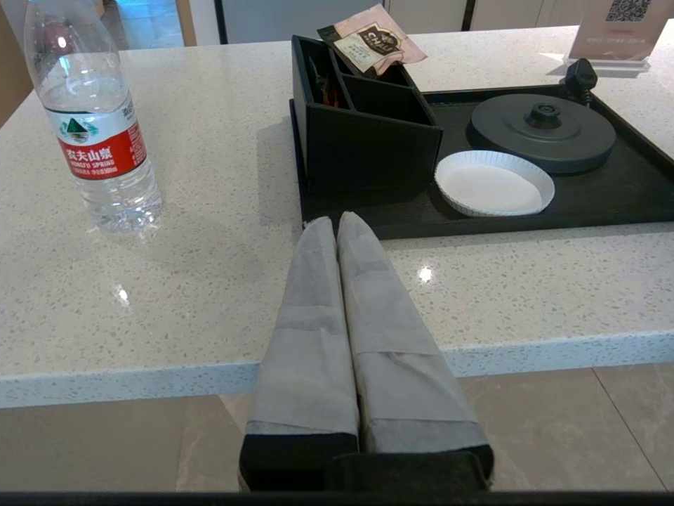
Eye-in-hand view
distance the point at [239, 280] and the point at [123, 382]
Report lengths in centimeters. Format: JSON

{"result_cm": 11.2}

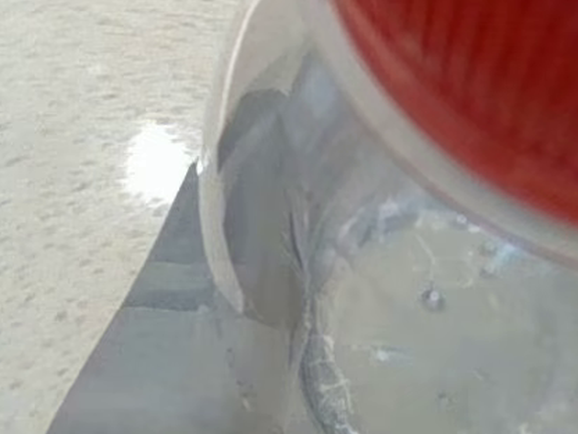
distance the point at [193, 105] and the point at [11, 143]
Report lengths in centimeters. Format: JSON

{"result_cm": 8.1}

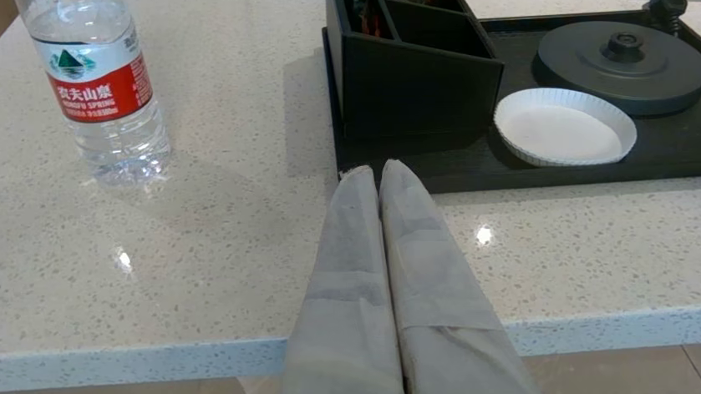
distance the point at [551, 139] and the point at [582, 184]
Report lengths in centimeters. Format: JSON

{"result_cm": 5.0}

